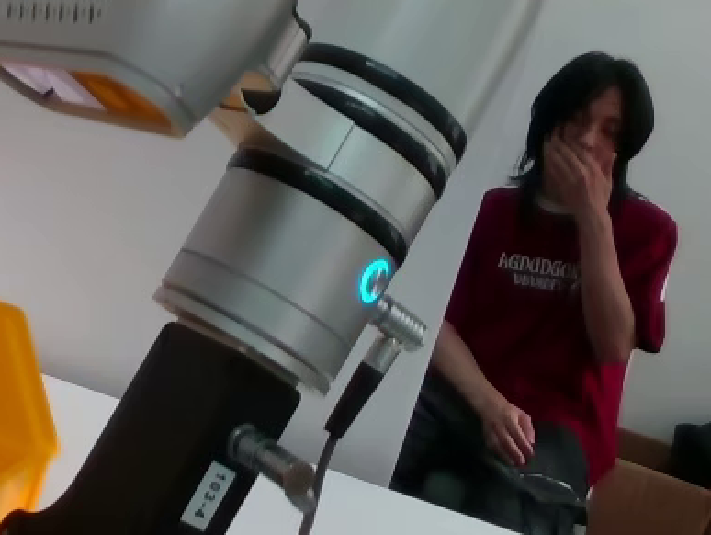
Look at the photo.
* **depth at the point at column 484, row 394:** 1.95 m
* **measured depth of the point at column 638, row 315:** 2.08 m
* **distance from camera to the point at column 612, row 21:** 2.79 m
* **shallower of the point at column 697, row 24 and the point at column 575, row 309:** the point at column 575, row 309
